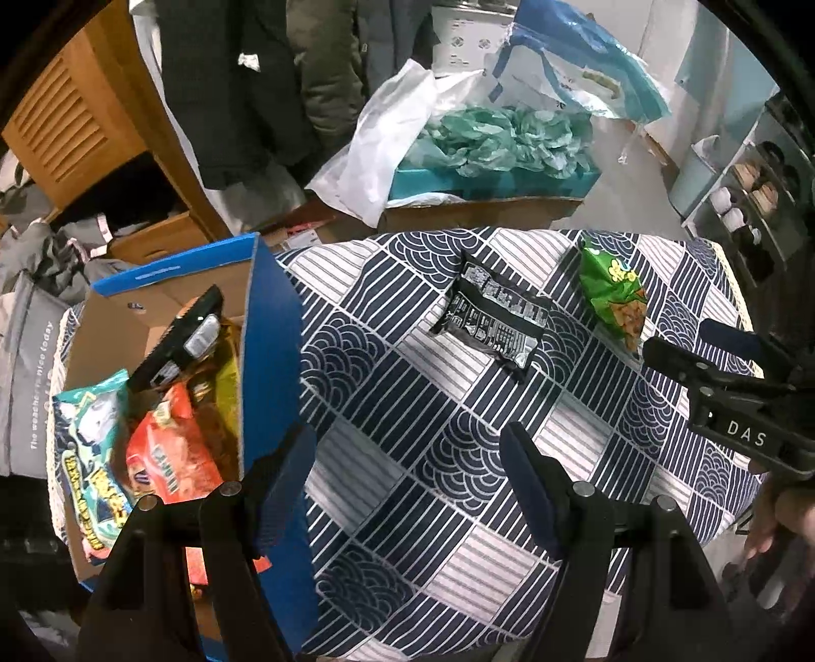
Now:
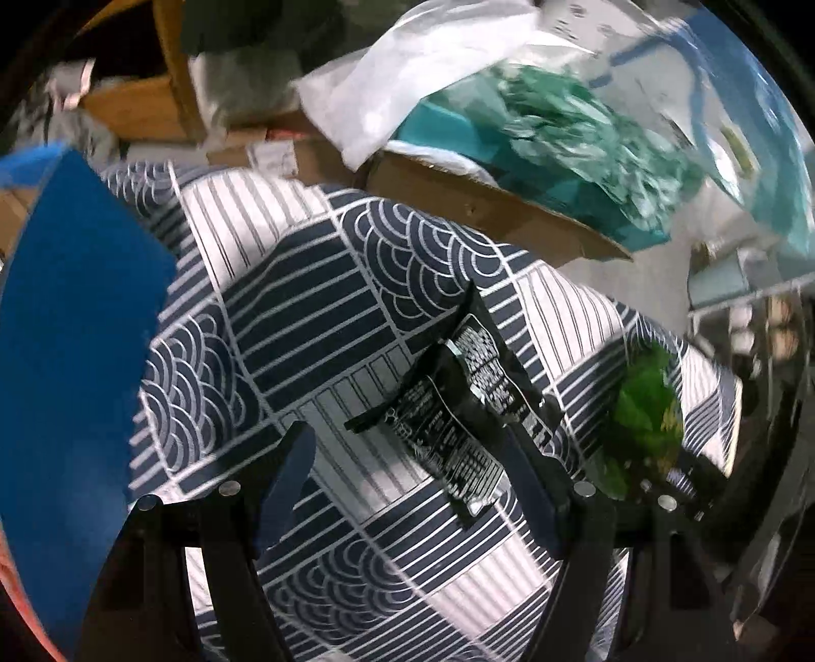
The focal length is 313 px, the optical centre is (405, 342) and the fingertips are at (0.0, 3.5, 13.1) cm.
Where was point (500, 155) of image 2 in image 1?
[455, 181]
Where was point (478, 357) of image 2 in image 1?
[480, 280]
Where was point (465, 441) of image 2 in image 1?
[494, 322]
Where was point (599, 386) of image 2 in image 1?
[572, 281]
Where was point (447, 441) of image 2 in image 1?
[483, 323]
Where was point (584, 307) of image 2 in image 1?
[538, 241]
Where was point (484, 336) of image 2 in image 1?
[479, 269]
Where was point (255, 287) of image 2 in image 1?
[358, 293]
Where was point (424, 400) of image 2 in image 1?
[461, 303]
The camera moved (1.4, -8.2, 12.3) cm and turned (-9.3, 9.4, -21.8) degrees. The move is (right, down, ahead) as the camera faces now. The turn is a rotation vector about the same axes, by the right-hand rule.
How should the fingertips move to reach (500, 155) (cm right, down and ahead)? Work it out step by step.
In image 1: (455, 181)
Lens distortion: too large to triangulate
Depth ≈ 22.1 cm
Right of the camera ≈ 8.0 cm
Down from the camera ≈ -15.9 cm
Offset = (right, down, depth) − fingertips = (8.0, -15.9, 22.1) − (0.0, 3.5, 13.1) = (8.0, -19.4, 9.0) cm
If I closed now, would that point be between the fingertips? no
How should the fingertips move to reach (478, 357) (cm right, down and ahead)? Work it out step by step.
In image 1: (480, 280)
Lens distortion: small
Without the rotation = (480, 280) rotated by (9.3, -9.4, 21.8) degrees = (457, 253)
Parallax in y = 253 − 357 = -104 px
Pixels from centre = 253 − 342 = -89 px
Depth = (focal length × move down − pixels from centre × move ahead) / parallax = (313 × (-8.2) − (-89) × 12.3) / (-104) = (-2566.6 − (-1094.7)) / (-104) = -1471.9 / (-104) = 14.2 cm
Right of the camera = (x − centre x) × depth / focal length = (478 − 405) × 14.2 / 313 = 3.3 cm
Down from the camera = (y − centre y) × depth / focal length = (357 − 342) × 14.2 / 313 = 0.7 cm
Offset = (right, down, depth) − fingertips = (3.3, 0.7, 14.2) − (0.0, 3.5, 13.1) = (3.3, -2.8, 1.1) cm
If I closed now, would that point be between the fingertips? no
